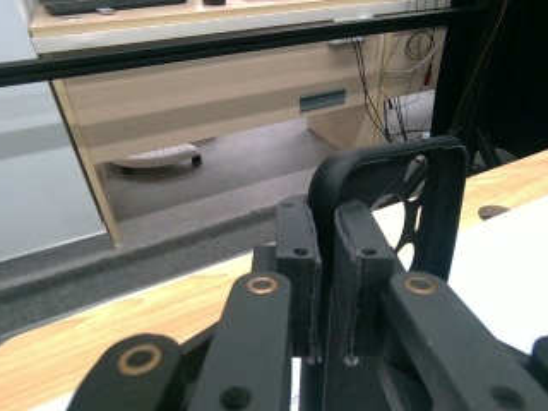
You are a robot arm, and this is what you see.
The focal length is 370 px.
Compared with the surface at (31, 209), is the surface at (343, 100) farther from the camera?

yes

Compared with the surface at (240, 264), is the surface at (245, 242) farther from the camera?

yes

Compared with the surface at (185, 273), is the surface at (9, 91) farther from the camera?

no

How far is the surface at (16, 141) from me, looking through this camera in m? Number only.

1.072

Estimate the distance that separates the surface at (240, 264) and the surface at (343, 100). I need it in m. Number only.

1.289

